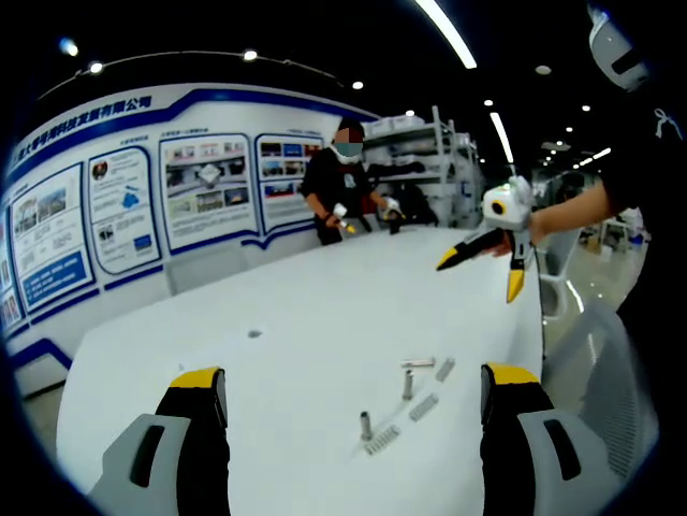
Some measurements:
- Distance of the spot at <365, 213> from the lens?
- ~1764 millimetres
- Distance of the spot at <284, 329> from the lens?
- ~535 millimetres
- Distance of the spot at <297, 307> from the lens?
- ~647 millimetres
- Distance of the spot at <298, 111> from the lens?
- ~2303 millimetres
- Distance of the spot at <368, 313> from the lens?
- ~583 millimetres
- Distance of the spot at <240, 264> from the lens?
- ~1052 millimetres
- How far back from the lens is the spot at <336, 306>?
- ~635 millimetres
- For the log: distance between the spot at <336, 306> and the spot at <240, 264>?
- ~668 millimetres
